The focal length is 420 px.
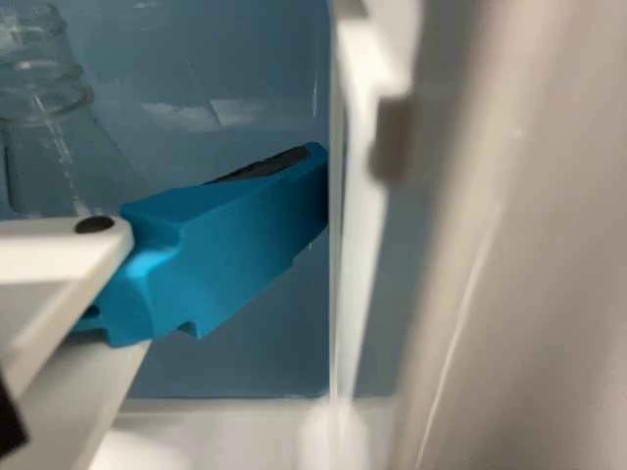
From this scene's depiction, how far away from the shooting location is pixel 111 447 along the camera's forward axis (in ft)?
0.57

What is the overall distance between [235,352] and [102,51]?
0.534 feet

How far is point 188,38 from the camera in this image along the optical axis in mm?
213

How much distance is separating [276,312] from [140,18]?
157mm

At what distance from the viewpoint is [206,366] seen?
19.5 centimetres

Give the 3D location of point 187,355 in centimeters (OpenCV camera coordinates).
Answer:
(-5.6, 5.5, 19.7)

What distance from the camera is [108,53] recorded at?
216 millimetres

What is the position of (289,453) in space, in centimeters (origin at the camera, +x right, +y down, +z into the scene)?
(-0.8, 8.6, 16.9)

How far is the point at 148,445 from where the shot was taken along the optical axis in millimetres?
173

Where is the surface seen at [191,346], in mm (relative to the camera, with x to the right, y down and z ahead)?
(-55, 52, 200)

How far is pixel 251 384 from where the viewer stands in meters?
0.19

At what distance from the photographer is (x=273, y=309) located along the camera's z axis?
0.21 m

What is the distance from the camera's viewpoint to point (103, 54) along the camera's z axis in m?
0.22

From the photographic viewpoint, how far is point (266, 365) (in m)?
0.20
